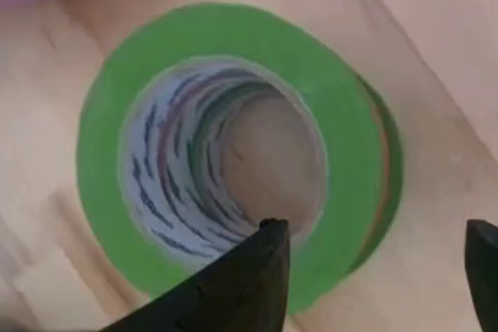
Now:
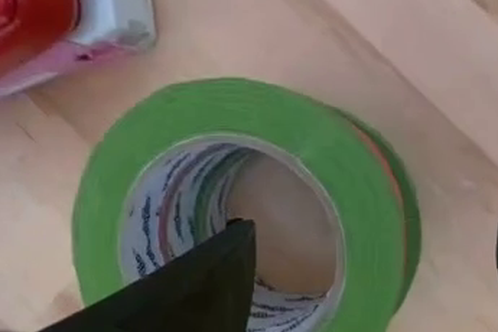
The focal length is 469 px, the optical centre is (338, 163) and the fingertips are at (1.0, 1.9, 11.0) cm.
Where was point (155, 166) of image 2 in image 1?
[165, 78]
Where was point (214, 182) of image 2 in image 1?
[218, 110]
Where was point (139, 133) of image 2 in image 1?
[154, 44]
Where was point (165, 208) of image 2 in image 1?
[167, 123]
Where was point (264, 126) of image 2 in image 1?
[274, 57]
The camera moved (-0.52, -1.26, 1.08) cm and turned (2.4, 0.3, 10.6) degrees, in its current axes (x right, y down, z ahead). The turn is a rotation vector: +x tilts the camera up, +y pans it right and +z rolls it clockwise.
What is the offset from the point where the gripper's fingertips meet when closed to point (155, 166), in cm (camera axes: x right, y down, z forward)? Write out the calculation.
In image 1: (165, 78)
Lens distortion: small
Corrected for the turn = (165, 78) rotated by (-2.4, -0.3, -10.6) degrees = (152, 131)
Shift in y = 131 - 166 = -35 px
Pixels from centre = 131 - 163 = -32 px
Depth = (focal length * move down - pixels from centre * move ahead) / shift = (469 * (-1.26) - (-32) * 1.08) / (-35) = (-590.94 - (-34.56)) / (-35) = -556.38 / (-35) = 15.9 cm
Right of the camera = (x - centre x) * depth / focal length = (155 - 338) * 15.9 / 469 = -6.2 cm
Down from the camera = (y - centre y) * depth / focal length = (166 - 163) * 15.9 / 469 = 0.1 cm
From the fingertips = (right, down, depth) - fingertips = (-6.2, 0.1, 15.9) - (1.0, 1.9, 11.0) = (-7.2, -1.8, 4.9) cm
Between the fingers? no
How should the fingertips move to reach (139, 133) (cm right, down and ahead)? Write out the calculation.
In image 1: (154, 44)
Lens distortion: small
Corrected for the turn = (154, 44) rotated by (-2.4, -0.3, -10.6) degrees = (136, 100)
Shift in y = 100 - 133 = -33 px
Pixels from centre = 100 - 163 = -63 px
Depth = (focal length * move down - pixels from centre * move ahead) / shift = (469 * (-1.26) - (-63) * 1.08) / (-33) = (-590.94 - (-68.04)) / (-33) = -522.9 / (-33) = 15.8 cm
Right of the camera = (x - centre x) * depth / focal length = (139 - 338) * 15.8 / 469 = -6.7 cm
Down from the camera = (y - centre y) * depth / focal length = (133 - 163) * 15.8 / 469 = -1.0 cm
From the fingertips = (right, down, depth) - fingertips = (-6.7, -1.0, 15.8) - (1.0, 1.9, 11.0) = (-7.7, -2.9, 4.8) cm
Between the fingers? no
